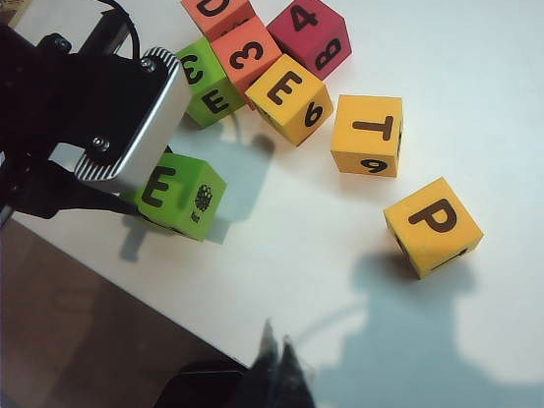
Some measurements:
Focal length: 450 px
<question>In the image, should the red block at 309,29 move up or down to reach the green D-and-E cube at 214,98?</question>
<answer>Down</answer>
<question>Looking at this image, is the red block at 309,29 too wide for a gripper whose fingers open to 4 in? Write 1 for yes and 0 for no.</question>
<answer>0</answer>
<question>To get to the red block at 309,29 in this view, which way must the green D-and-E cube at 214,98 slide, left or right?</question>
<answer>Right</answer>
